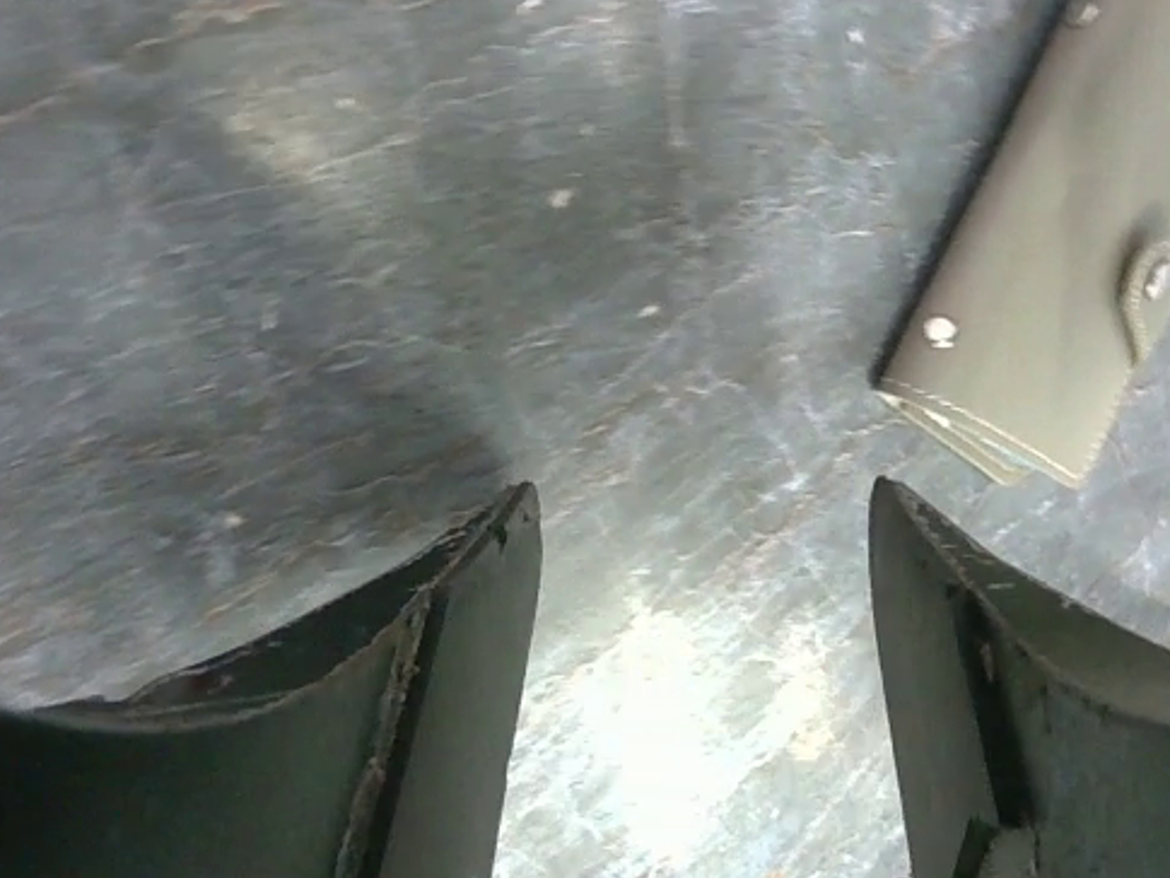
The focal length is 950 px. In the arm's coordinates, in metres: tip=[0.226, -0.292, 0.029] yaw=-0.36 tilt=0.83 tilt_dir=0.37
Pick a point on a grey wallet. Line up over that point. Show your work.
Grey wallet: pixel (1050, 295)
Spot straight below the gripper: (623, 469)
Offset right in the image ≈ 0.101 m
Offset up in the image ≈ 0.019 m
Image right, in the arm's axes = (cos(yaw), sin(yaw)) = (cos(-0.36), sin(-0.36)) = (0.936, -0.352)
Image up, in the arm's axes = (-sin(yaw), cos(yaw)) = (0.352, 0.936)
Move = offset right · image right + offset up · image up = 0.101 · (0.936, -0.352) + 0.019 · (0.352, 0.936) = (0.101, -0.018) m
New position = tip + move = (0.226, -0.292) + (0.101, -0.018) = (0.327, -0.310) m
Distance to move = √(0.101² + (-0.018)²) = 0.103 m
Lined up already (within 0.02 m)? 0.103 ≥ 0.02, so no
